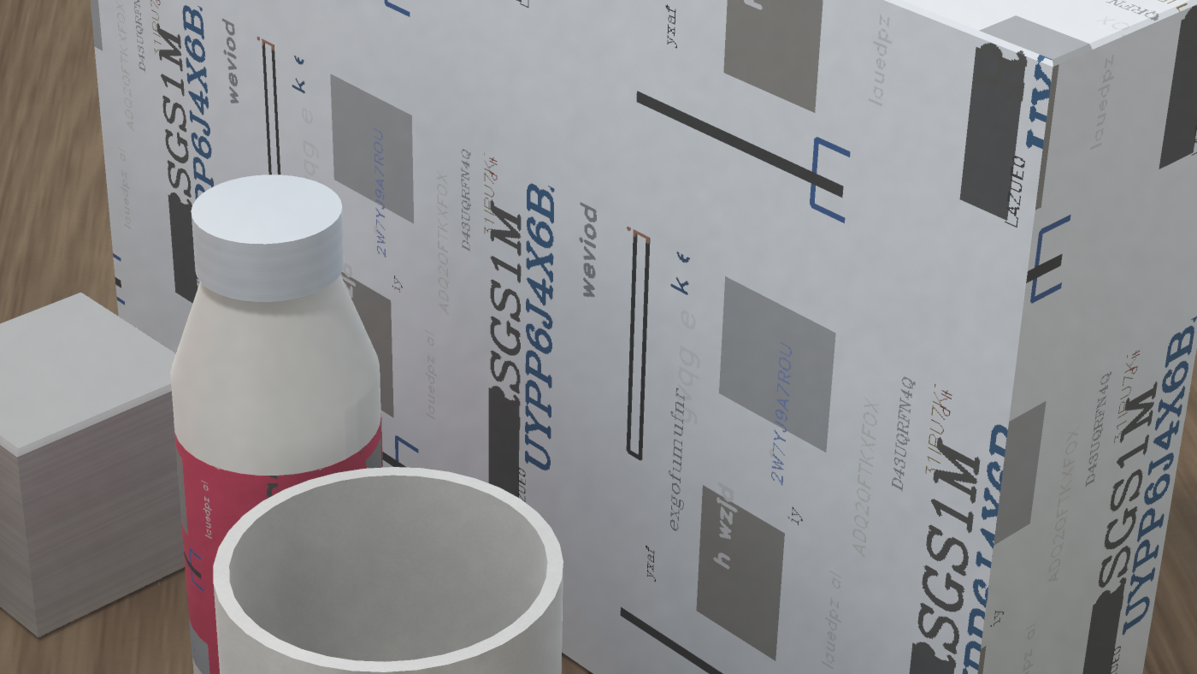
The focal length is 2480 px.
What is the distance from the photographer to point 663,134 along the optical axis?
48.4 centimetres

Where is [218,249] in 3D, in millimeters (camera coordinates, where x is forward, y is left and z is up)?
(487, 75, 17)

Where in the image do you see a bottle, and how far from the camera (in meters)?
(265, 369), 0.495 meters

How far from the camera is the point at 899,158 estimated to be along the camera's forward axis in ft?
1.439

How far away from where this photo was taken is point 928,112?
0.430 m

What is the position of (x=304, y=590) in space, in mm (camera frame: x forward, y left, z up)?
(504, 60, -52)

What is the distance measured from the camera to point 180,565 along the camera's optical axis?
597mm

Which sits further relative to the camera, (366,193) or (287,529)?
(366,193)

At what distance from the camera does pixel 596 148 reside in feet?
1.642

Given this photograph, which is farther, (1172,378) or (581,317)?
(581,317)

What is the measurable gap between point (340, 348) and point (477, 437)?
0.074 m

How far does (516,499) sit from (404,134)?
99 mm

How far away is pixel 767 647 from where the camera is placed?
0.514m

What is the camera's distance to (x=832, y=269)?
1.513 ft

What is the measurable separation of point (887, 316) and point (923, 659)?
2.81 inches

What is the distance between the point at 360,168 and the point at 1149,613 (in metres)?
0.201

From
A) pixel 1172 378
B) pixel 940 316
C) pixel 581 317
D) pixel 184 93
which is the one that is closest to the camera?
pixel 940 316

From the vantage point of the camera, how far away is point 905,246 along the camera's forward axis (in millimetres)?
445
